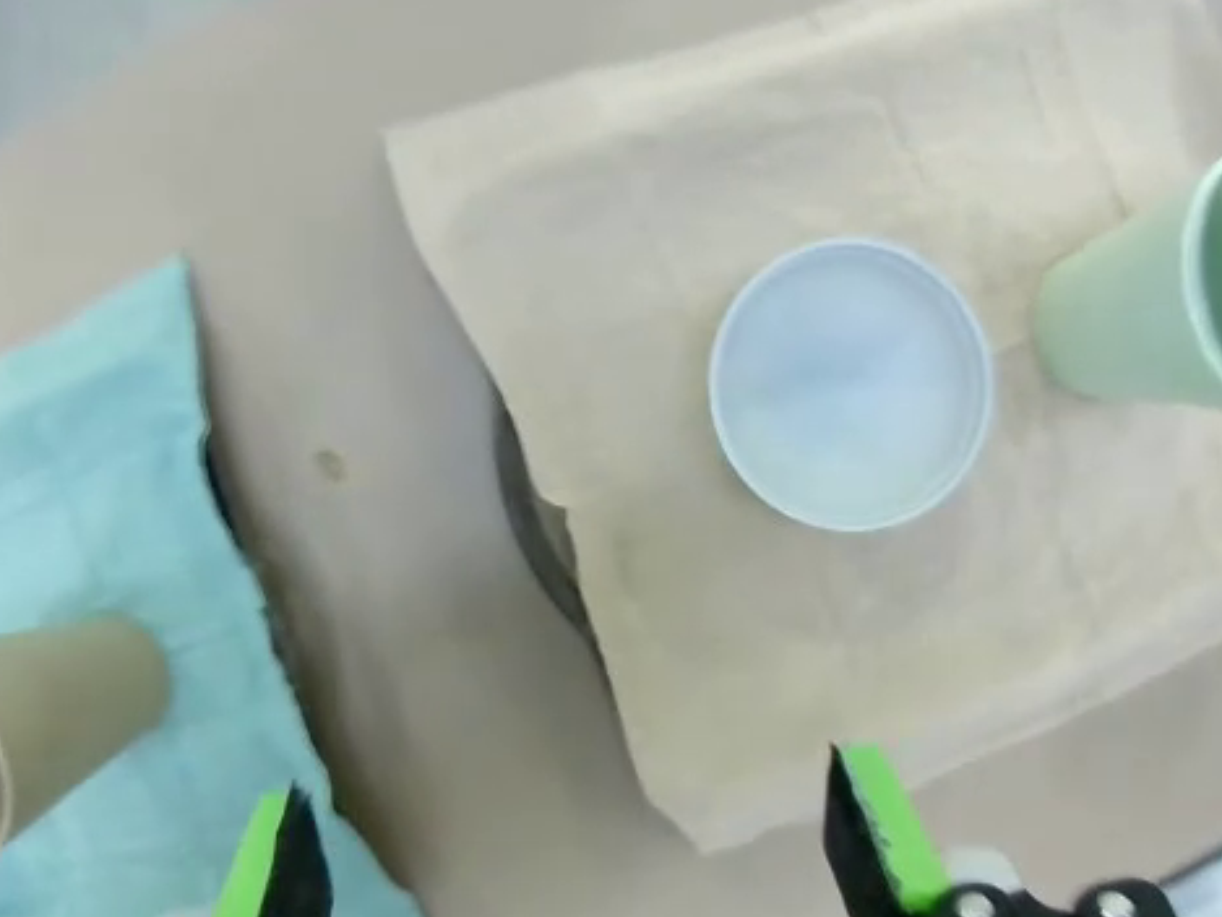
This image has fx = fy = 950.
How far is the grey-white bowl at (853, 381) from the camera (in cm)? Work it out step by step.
Physical span ≈ 12.1 cm
Edge pixels: (852, 240), (852, 532)
Span in pixels = 532 − 240 = 292 px
Depth = focal length × physical span ÷ span in pixels = 950 × 12.1 ÷ 292 = 39.4 cm
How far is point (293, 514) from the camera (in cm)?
42.8
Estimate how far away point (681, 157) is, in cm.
40.4
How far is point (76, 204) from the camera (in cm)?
42.3
